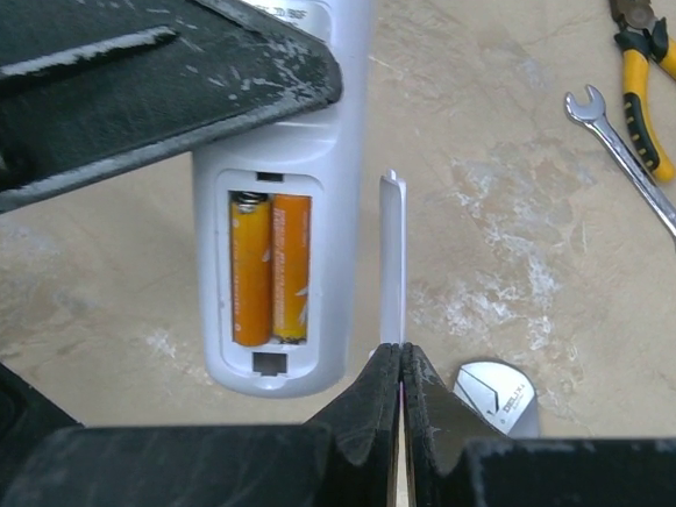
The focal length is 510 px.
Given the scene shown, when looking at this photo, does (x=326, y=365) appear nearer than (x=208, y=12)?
No

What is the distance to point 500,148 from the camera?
311 mm

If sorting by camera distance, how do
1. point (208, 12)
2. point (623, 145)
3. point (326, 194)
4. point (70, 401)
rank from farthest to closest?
point (70, 401) > point (623, 145) > point (326, 194) > point (208, 12)

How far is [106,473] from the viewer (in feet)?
0.11

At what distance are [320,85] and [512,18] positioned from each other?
25.9 centimetres

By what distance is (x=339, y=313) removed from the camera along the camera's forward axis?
14.6cm

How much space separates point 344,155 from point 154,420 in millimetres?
259

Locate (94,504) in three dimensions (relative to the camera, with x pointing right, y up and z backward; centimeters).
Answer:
(-1.5, -1.5, -3.3)

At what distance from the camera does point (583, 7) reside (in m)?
0.31

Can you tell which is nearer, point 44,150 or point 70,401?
point 44,150

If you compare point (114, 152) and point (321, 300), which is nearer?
point (114, 152)

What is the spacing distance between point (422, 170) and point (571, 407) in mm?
174

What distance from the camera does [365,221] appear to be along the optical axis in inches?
12.51

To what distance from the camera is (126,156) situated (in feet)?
0.38

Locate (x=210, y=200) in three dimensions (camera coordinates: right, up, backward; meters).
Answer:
(-0.032, 0.013, -0.135)

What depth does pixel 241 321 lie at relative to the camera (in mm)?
144

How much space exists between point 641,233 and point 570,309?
2.62 inches

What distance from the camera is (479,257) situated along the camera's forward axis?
0.31m

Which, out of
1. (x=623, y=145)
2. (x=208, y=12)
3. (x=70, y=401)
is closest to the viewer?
(x=208, y=12)

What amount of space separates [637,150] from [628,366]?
0.445 feet

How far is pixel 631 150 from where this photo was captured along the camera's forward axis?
0.30 metres

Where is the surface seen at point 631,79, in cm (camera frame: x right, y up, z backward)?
(18.1, 10.8, -29.2)

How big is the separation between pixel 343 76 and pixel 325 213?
0.112ft
